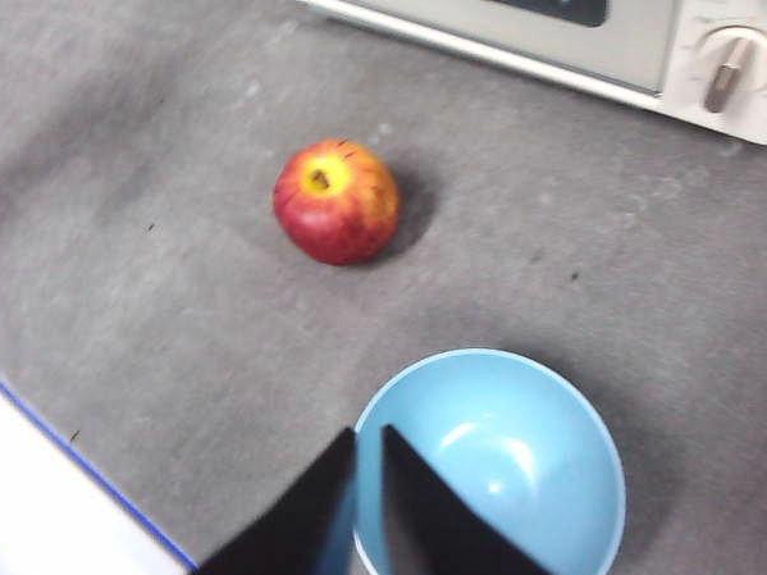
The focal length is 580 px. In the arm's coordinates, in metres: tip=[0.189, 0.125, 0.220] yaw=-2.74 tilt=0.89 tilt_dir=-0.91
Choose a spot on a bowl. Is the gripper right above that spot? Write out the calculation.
Bowl: pixel (491, 471)
Where the gripper would land: (486, 538)
Gap right in the picture ≈ 0.006 m
Gap up in the picture ≈ 0.031 m
Picture right, in the arm's axes = (cos(yaw), sin(yaw)) = (cos(-2.74), sin(-2.74)) = (-0.920, -0.391)
Picture up, in the arm's axes = (-sin(yaw), cos(yaw)) = (0.391, -0.920)
Move = gap right × picture right + gap up × picture up = 0.006 × (-0.920, -0.391) + 0.031 × (0.391, -0.920) = (0.007, -0.031) m
New position = tip + move = (0.189, 0.125) + (0.007, -0.031) = (0.196, 0.094) m
Distance to move = √(0.007² + (-0.031)²) = 0.032 m
Lined up (within 0.02 m)? 0.032 ≥ 0.02, so no
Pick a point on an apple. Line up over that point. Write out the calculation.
Apple: pixel (337, 201)
Where the gripper would land: (486, 538)
Gap right in the picture ≈ -0.059 m
Gap up in the picture ≈ 0.168 m
Picture right, in the arm's axes = (cos(yaw), sin(yaw)) = (cos(-2.74), sin(-2.74)) = (-0.920, -0.391)
Picture up, in the arm's axes = (-sin(yaw), cos(yaw)) = (0.391, -0.920)
Move = gap right × picture right + gap up × picture up = -0.059 × (-0.920, -0.391) + 0.168 × (0.391, -0.920) = (0.120, -0.131) m
New position = tip + move = (0.189, 0.125) + (0.120, -0.131) = (0.309, -0.006) m
Distance to move = √(0.120² + (-0.131)²) = 0.178 m
Lined up before moving (within 0.02 m)? 0.178 ≥ 0.02, so no
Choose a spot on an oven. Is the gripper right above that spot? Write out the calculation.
Oven: pixel (612, 44)
Where the gripper would land: (486, 538)
Gap right in the picture ≈ 0.096 m
Gap up in the picture ≈ 0.239 m
Picture right, in the arm's axes = (cos(yaw), sin(yaw)) = (cos(-2.74), sin(-2.74)) = (-0.920, -0.391)
Picture up, in the arm's axes = (-sin(yaw), cos(yaw)) = (0.391, -0.920)
Move = gap right × picture right + gap up × picture up = 0.096 × (-0.920, -0.391) + 0.239 × (0.391, -0.920) = (0.005, -0.257) m
New position = tip + move = (0.189, 0.125) + (0.005, -0.257) = (0.194, -0.132) m
Distance to move = √(0.005² + (-0.257)²) = 0.257 m
Lined up (within 0.02 m)? 0.257 ≥ 0.02, so no
